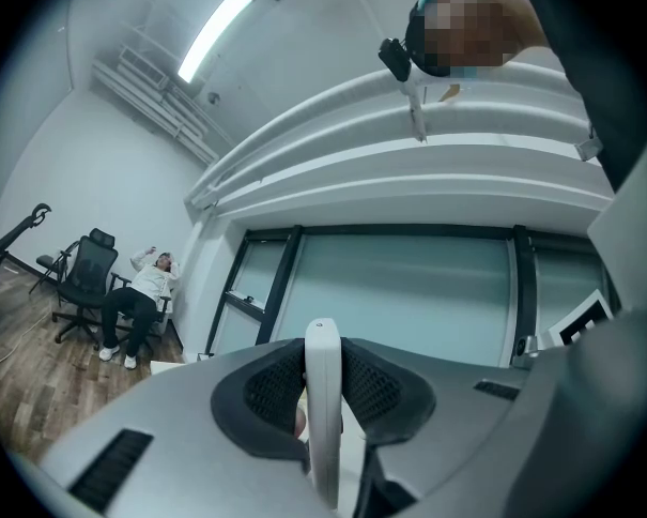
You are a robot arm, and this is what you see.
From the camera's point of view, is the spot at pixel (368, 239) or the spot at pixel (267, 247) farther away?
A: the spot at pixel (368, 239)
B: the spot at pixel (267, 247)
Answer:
B
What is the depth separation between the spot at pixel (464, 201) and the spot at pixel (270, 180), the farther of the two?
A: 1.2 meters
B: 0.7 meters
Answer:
B
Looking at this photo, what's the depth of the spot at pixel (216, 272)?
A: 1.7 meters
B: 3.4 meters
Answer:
A
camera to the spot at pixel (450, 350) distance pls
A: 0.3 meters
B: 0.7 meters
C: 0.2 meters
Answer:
B
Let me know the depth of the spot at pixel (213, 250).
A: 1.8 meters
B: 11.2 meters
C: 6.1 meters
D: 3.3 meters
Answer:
A
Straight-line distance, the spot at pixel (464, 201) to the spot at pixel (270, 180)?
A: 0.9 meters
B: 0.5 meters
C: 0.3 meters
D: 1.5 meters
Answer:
D
